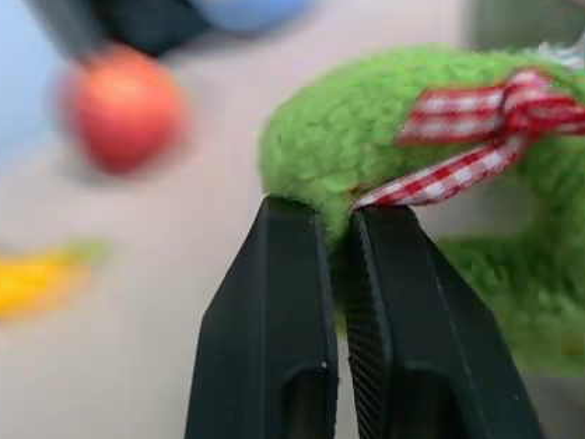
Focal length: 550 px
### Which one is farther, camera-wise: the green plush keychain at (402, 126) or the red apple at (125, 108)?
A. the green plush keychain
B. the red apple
B. the red apple

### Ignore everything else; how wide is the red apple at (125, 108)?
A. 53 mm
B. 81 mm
B. 81 mm

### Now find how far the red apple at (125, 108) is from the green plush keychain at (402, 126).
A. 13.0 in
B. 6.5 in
A. 13.0 in

